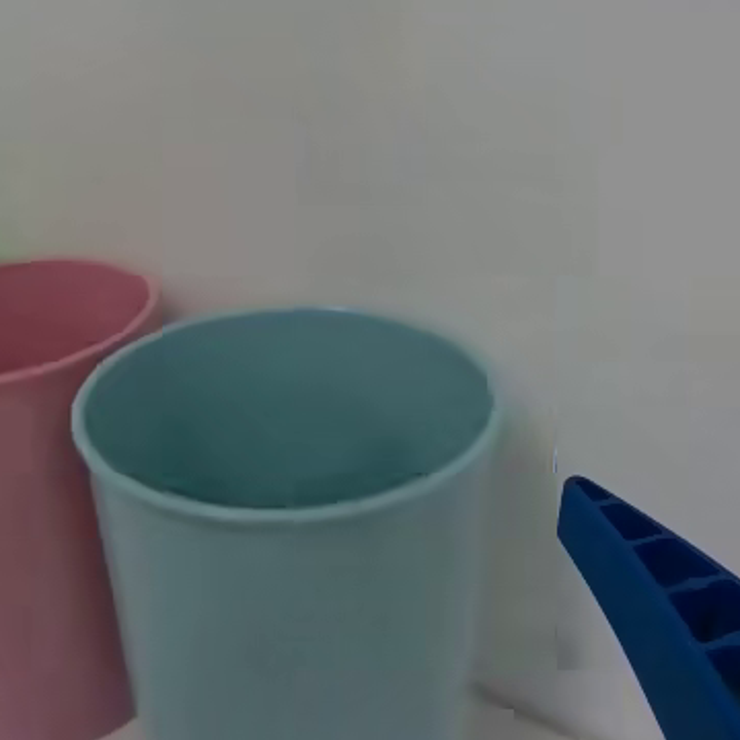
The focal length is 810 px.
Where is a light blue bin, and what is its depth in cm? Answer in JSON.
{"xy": [292, 582], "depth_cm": 26.0}
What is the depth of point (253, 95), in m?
0.40
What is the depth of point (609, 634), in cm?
38.4
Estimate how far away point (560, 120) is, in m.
0.32
